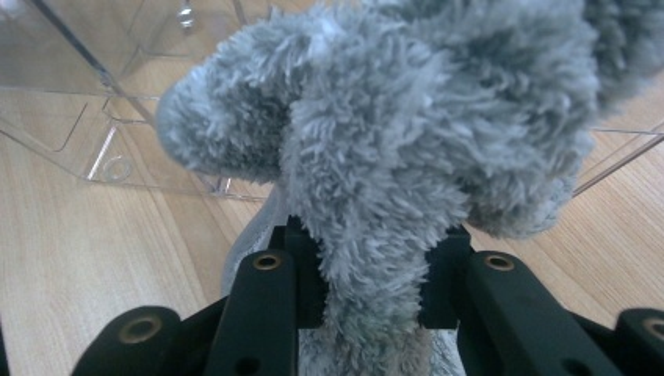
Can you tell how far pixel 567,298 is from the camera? 15.1 cm
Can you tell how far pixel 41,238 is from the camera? 17.7 cm
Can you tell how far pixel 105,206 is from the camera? 18.3 cm
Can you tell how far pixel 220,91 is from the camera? 7.4 cm
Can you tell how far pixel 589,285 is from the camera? 15.3 cm
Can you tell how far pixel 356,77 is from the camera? 6.2 cm
